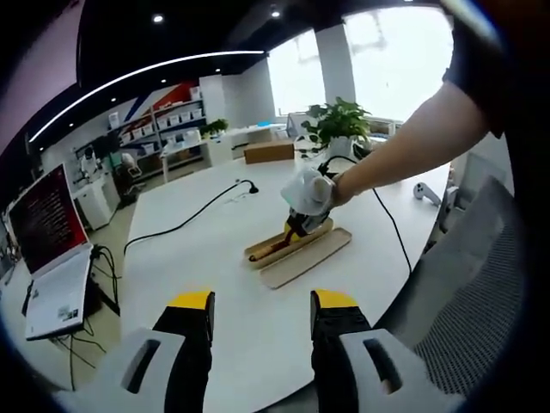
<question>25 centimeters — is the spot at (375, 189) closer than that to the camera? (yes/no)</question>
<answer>No</answer>
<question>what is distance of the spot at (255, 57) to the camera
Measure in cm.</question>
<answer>393.0 centimeters</answer>
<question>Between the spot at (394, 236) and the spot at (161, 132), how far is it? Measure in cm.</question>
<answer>596.3 centimeters</answer>
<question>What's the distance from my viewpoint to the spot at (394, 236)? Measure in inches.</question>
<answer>15.3 inches</answer>
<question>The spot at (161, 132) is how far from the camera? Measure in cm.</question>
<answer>448.6 centimeters</answer>
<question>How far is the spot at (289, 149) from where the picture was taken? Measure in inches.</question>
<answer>40.6 inches</answer>
